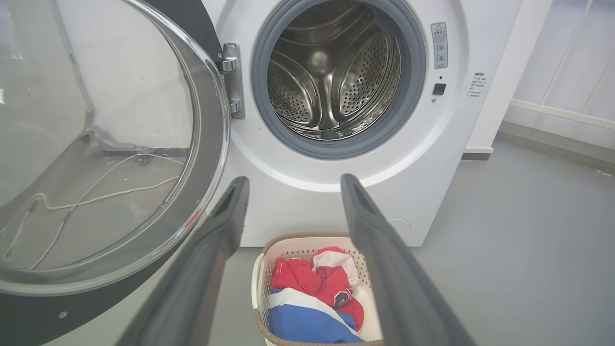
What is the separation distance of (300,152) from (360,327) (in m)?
0.40

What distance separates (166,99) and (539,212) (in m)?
1.27

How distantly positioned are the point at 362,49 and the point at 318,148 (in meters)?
0.43

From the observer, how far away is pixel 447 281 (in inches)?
24.73

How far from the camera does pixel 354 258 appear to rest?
578 millimetres

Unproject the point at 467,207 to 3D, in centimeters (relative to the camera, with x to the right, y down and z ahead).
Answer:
(63.6, 16.9, 90.4)

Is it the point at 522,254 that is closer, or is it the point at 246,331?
the point at 246,331

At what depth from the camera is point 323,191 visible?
572mm

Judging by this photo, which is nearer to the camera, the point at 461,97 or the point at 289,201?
the point at 461,97

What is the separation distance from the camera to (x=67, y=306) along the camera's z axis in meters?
0.25

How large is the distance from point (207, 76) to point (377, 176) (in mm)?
432

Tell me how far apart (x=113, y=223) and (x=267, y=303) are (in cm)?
31.1

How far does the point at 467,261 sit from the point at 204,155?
2.571 ft

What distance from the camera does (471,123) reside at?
49.4 centimetres

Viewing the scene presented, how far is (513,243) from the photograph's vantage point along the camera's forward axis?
2.453ft

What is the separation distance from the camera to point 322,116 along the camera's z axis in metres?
0.88

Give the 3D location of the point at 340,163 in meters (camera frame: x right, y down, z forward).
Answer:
(0.083, -0.003, 0.553)

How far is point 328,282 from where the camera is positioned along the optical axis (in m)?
0.53

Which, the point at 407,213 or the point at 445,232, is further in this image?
the point at 445,232

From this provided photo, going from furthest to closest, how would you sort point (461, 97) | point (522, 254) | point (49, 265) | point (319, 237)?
point (522, 254) → point (319, 237) → point (461, 97) → point (49, 265)

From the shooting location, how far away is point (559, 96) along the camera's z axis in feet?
4.32

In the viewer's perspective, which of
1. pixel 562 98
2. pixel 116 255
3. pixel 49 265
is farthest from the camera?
pixel 562 98

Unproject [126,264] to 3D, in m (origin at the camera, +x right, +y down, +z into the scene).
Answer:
(-0.195, 0.110, 0.249)
